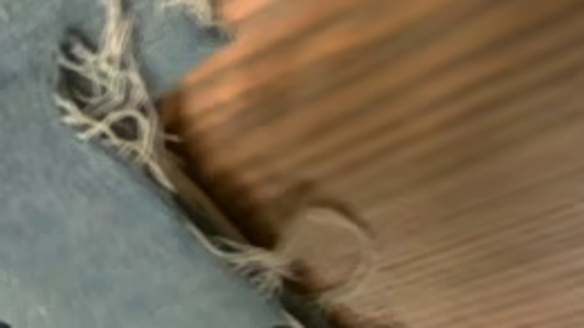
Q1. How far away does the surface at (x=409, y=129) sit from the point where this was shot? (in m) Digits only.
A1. 0.150

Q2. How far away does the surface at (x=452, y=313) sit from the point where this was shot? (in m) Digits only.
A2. 0.167

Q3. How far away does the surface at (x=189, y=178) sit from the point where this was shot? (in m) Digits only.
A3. 0.164

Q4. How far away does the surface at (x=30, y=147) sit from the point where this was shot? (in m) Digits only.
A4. 0.168

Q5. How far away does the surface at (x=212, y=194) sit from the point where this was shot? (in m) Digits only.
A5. 0.165

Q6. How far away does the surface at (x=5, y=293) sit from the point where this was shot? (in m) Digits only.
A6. 0.189

